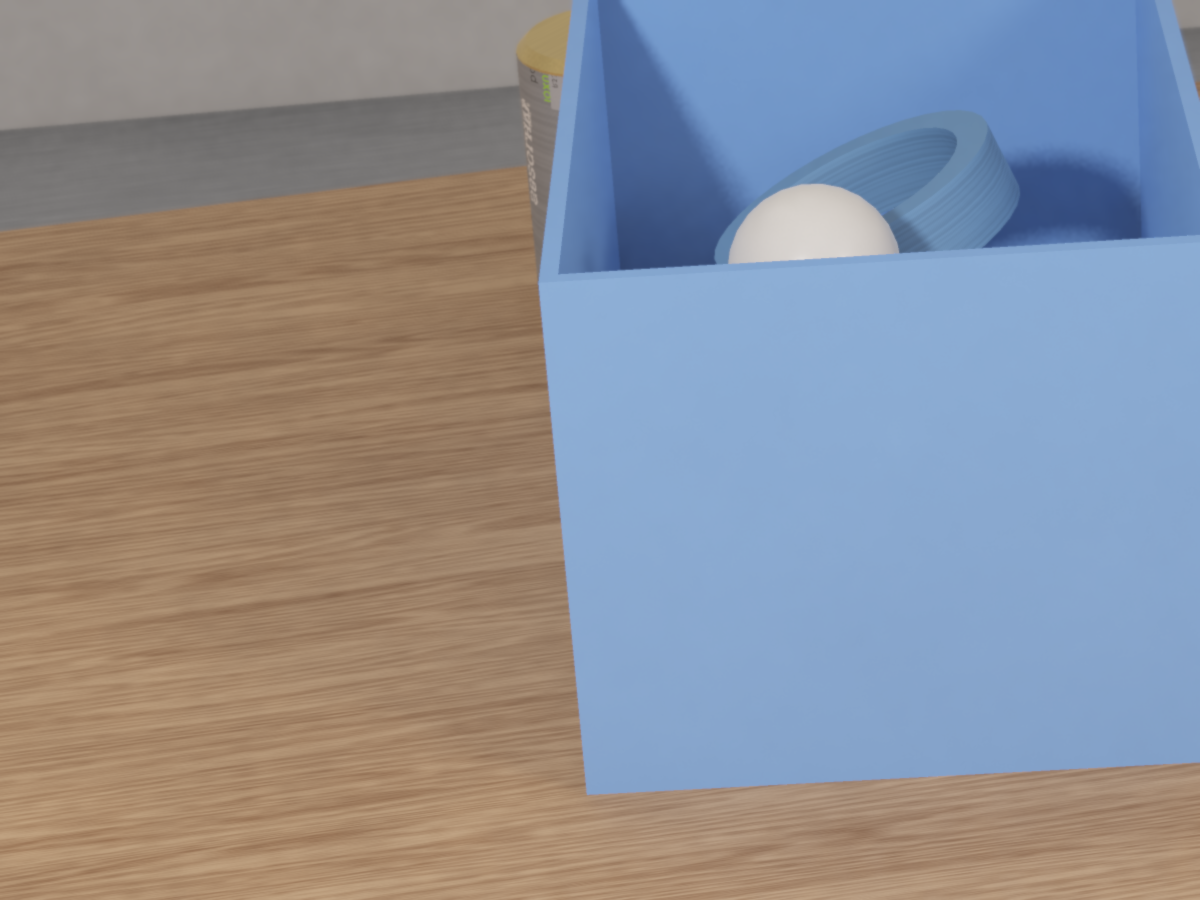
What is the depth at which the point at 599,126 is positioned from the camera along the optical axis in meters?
1.429

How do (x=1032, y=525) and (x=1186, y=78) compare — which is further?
(x=1186, y=78)

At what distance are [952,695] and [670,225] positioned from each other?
0.310m

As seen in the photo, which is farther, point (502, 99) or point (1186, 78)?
point (502, 99)

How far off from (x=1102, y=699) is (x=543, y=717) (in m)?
0.182

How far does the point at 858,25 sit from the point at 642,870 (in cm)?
37.6

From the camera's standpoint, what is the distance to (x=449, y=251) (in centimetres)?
166.3

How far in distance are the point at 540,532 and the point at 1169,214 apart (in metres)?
0.244

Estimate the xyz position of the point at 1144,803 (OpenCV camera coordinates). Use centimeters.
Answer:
(16.2, 10.5, 122.7)

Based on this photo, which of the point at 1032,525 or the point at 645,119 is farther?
the point at 645,119

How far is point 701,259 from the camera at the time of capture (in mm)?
1501

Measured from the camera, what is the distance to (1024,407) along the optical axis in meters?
1.198

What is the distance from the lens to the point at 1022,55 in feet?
4.800

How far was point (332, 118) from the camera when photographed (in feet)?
12.331

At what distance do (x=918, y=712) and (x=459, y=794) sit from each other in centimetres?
14.3

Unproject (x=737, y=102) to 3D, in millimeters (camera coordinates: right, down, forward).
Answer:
(49, -124, 1474)

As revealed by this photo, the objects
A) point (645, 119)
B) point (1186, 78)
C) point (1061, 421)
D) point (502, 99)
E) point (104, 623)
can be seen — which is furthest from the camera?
point (502, 99)

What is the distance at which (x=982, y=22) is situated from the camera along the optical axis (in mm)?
1458

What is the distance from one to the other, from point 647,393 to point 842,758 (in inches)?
5.30

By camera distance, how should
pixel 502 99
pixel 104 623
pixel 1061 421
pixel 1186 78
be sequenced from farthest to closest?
pixel 502 99, pixel 104 623, pixel 1186 78, pixel 1061 421

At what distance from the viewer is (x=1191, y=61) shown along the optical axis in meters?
3.712

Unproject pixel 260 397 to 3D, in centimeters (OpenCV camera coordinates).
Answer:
(-12.7, -2.0, 154.8)

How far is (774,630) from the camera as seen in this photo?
1232 millimetres
